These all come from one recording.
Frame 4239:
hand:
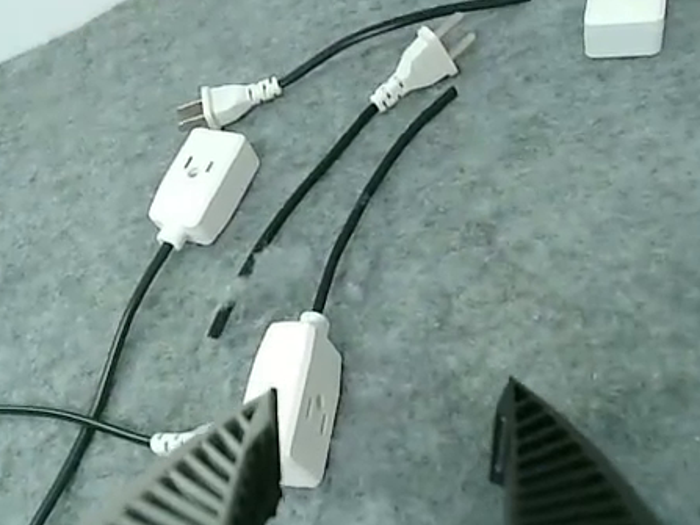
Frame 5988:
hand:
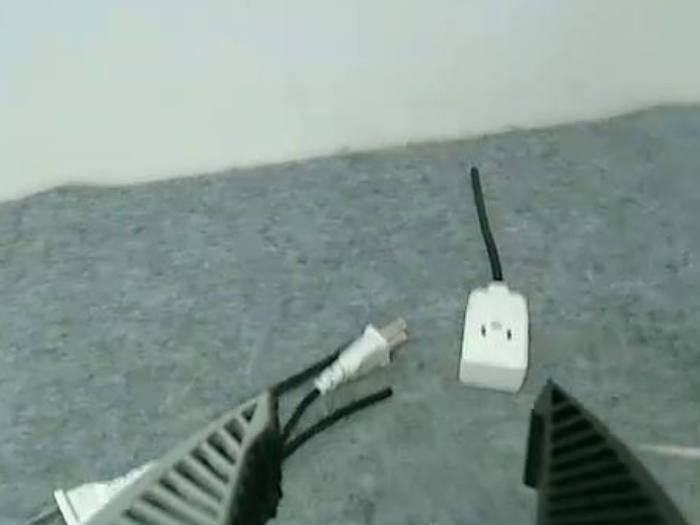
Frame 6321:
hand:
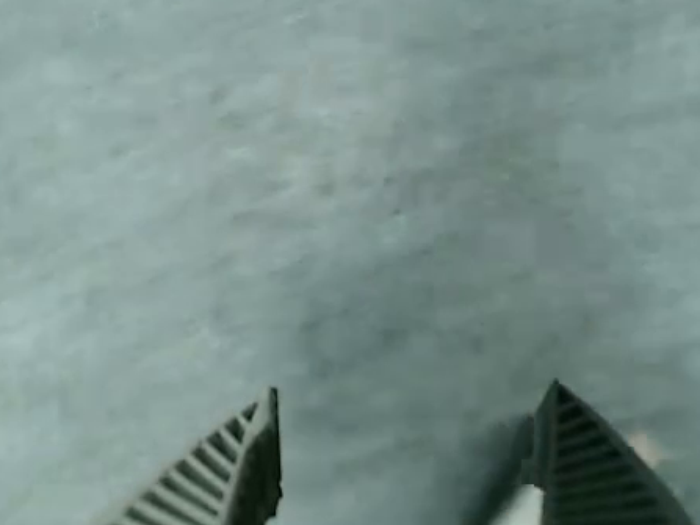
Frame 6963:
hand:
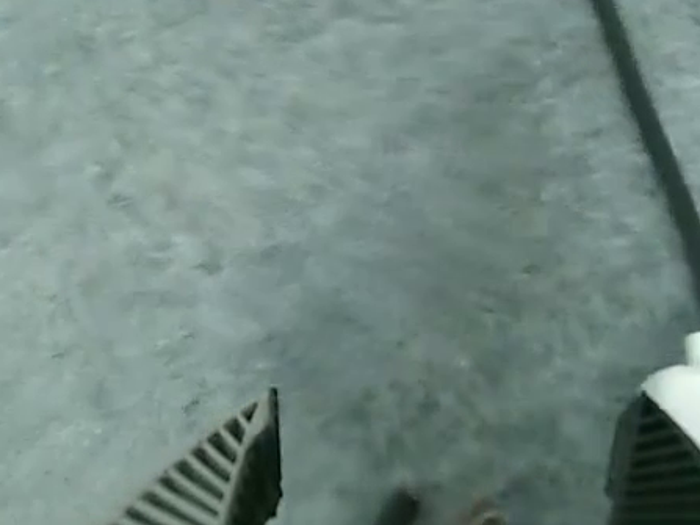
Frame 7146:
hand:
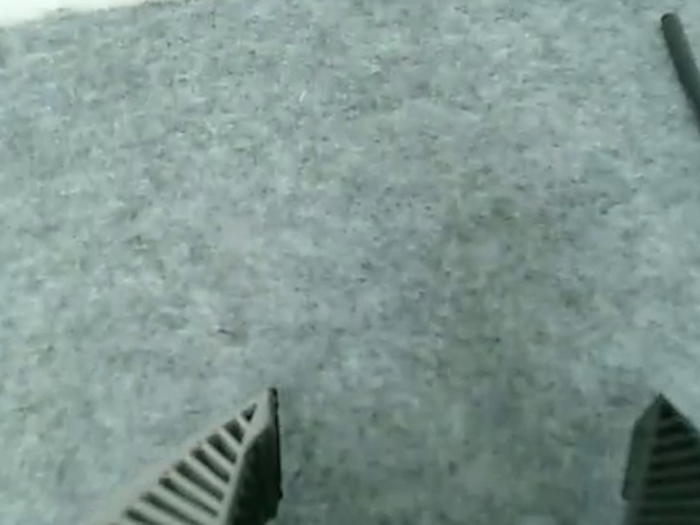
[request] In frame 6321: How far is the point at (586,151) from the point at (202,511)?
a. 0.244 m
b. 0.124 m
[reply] b
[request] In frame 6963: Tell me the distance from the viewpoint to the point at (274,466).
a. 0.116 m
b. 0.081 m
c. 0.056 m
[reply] a
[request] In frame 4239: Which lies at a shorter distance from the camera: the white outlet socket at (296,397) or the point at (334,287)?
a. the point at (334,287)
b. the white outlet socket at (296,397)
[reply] b
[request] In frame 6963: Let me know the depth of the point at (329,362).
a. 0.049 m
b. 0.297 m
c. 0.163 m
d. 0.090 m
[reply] c
